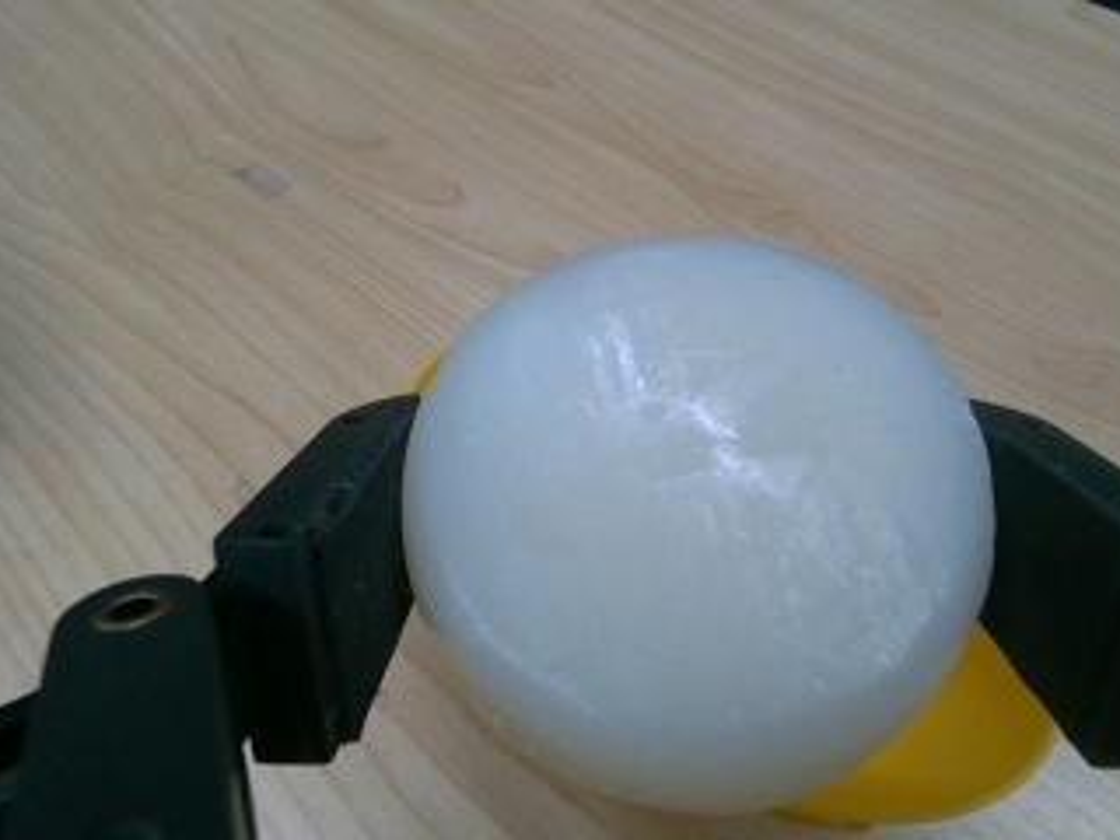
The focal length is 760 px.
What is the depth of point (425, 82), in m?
0.289
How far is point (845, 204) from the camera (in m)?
0.251
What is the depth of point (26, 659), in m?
0.182
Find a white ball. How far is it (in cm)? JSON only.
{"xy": [698, 516], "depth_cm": 7.3}
